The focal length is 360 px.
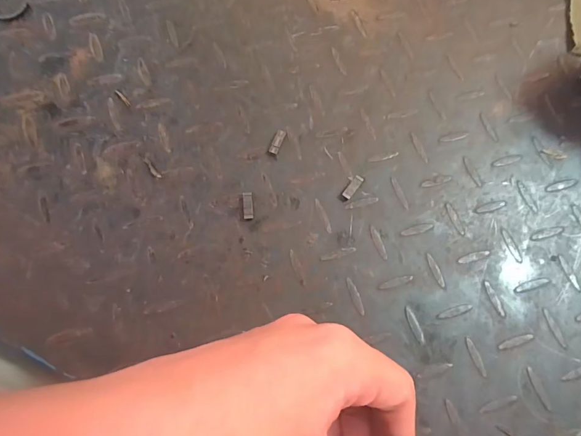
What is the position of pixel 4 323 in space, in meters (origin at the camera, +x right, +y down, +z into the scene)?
(-0.165, 0.061, 0.197)

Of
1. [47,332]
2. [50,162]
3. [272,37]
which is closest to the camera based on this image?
[47,332]

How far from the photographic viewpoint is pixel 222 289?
0.706ft

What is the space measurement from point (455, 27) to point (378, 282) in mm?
214

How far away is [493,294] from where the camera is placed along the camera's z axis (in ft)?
0.75

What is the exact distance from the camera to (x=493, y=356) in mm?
218

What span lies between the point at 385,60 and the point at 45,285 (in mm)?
279

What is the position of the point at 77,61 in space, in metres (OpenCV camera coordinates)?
(-0.153, -0.112, 0.252)

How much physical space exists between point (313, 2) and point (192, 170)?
0.17 m

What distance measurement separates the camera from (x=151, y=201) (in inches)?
8.92

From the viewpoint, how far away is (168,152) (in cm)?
23.8

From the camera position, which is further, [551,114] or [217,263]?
[551,114]

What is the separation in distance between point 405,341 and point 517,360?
69mm

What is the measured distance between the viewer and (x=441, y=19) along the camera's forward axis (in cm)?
29.2

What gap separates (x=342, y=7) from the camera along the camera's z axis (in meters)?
0.29

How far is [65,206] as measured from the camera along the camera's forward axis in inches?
8.70

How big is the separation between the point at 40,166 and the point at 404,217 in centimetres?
24.1

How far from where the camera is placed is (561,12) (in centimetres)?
30.3

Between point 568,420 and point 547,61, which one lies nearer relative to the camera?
point 568,420

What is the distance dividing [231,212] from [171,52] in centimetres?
13.3

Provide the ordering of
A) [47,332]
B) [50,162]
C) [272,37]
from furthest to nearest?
[272,37]
[50,162]
[47,332]

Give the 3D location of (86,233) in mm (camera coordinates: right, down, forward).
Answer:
(-128, 10, 217)

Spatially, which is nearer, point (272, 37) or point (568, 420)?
point (568, 420)
